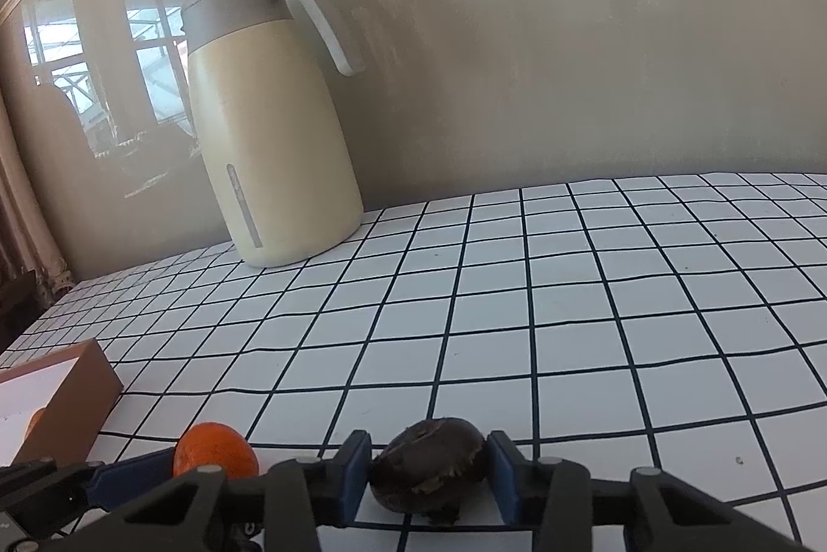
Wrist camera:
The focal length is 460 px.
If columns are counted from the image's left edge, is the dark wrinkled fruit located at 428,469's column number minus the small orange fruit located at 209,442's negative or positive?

positive

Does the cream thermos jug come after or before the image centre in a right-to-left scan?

after

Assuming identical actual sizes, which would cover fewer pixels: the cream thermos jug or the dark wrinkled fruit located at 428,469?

the cream thermos jug

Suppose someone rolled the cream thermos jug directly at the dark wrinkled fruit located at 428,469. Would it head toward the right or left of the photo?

right

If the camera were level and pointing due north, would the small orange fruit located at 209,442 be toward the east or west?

west

